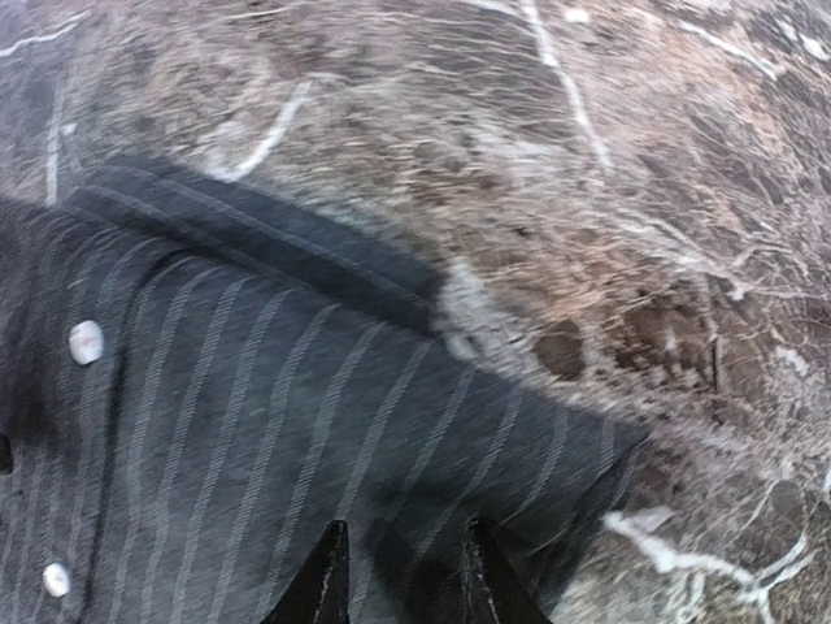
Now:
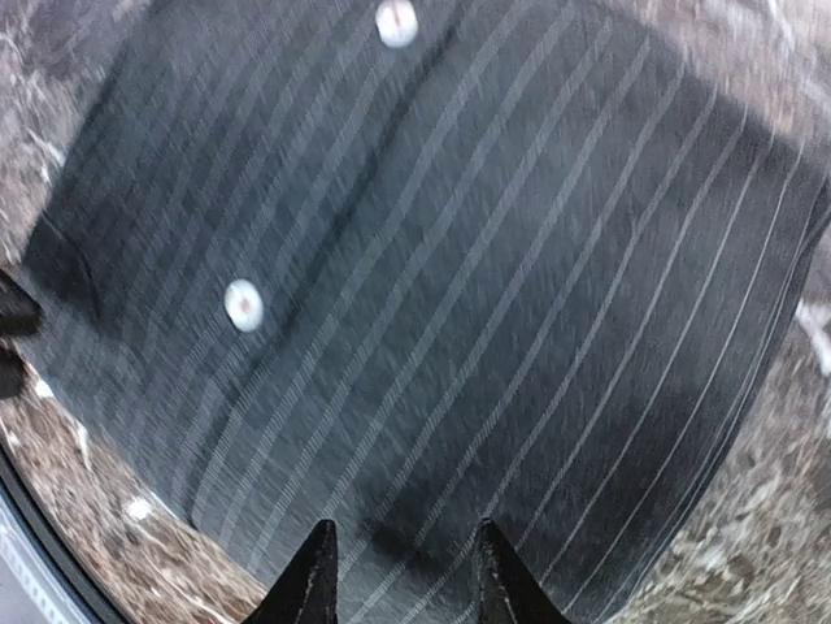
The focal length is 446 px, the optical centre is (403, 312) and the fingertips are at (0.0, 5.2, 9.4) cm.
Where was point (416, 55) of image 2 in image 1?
[108, 365]
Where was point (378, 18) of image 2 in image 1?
[71, 345]
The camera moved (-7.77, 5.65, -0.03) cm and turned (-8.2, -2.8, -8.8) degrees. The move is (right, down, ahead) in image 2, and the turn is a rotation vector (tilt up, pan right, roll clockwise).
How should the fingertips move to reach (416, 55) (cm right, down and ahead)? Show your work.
Same point in image 1: (108, 365)
Lens distortion: too large to triangulate
Estimated depth ≈ 10.4 cm
Right of the camera ≈ 0.3 cm
Down from the camera ≈ -6.8 cm
From the fingertips = (right, down, depth) - fingertips = (0.3, -6.8, 10.4) - (0.0, 5.2, 9.4) = (0.3, -12.0, 1.0) cm
Would the fingertips close on that exact spot? no
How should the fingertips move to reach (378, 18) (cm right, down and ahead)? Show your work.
Same point in image 1: (71, 345)
Lens distortion: too large to triangulate
Estimated depth ≈ 10.4 cm
Right of the camera ≈ -0.7 cm
Down from the camera ≈ -8.1 cm
From the fingertips = (right, down, depth) - fingertips = (-0.7, -8.1, 10.4) - (0.0, 5.2, 9.4) = (-0.7, -13.3, 1.0) cm
Would the fingertips close on that exact spot? no
